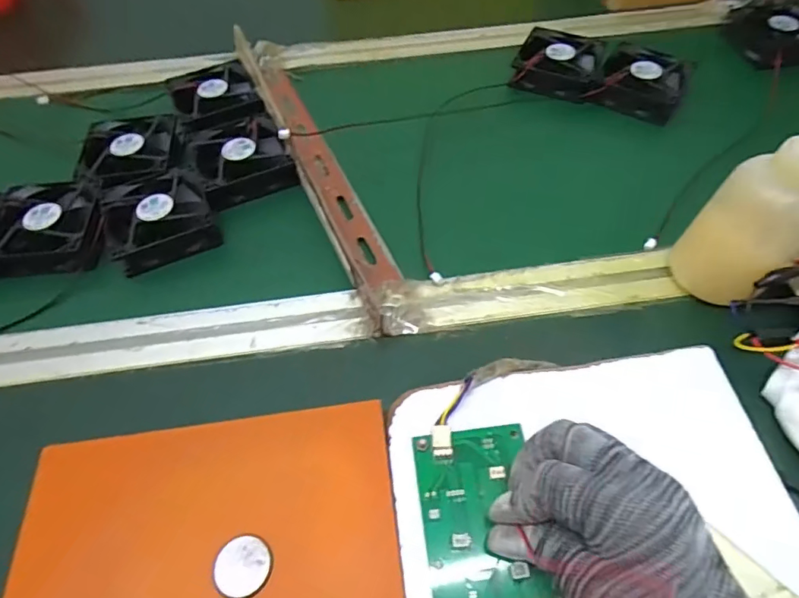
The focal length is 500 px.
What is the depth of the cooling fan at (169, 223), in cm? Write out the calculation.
Edges: (107, 245), (211, 208)
True size ~ 9.2 cm
Size in pixels = sqrt((211 - 107)**2 + (245 - 208)**2) = 110 px
Depth = focal length * true size / size in pixels = 500 * 9.2 / 110 = 41.8 cm
